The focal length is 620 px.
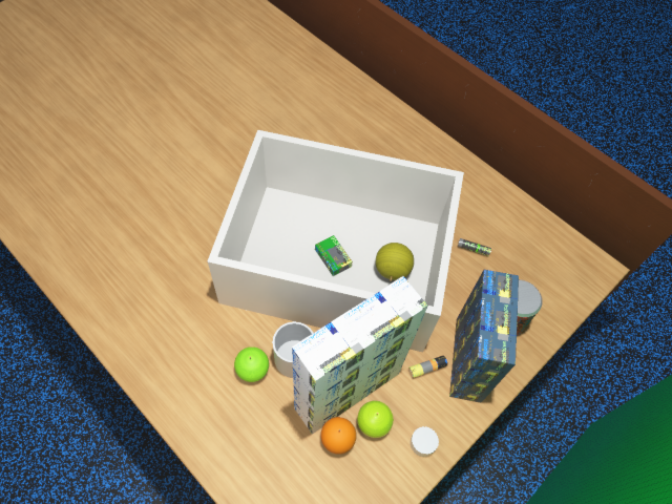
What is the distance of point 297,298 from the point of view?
1.09 metres

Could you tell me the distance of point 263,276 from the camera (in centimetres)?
104.4

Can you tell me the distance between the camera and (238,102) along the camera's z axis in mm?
1448

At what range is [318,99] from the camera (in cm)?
146.4

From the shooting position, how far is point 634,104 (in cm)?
239.1

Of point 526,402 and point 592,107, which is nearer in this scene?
point 526,402

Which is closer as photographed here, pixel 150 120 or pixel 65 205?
pixel 65 205

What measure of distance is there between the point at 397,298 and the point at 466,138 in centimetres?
73.0

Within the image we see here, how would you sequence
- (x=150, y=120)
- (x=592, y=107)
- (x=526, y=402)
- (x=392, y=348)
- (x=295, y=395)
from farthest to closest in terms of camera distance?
(x=592, y=107), (x=526, y=402), (x=150, y=120), (x=295, y=395), (x=392, y=348)

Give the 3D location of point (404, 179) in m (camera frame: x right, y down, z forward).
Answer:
(0.132, -0.141, 1.198)

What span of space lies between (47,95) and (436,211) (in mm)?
945

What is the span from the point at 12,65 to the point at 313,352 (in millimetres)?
1154

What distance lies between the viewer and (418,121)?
1444mm

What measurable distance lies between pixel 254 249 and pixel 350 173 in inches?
9.69

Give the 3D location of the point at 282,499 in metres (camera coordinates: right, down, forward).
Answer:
(-0.088, 0.411, 1.024)

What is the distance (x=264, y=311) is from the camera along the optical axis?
3.848ft

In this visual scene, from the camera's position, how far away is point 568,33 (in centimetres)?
257.2
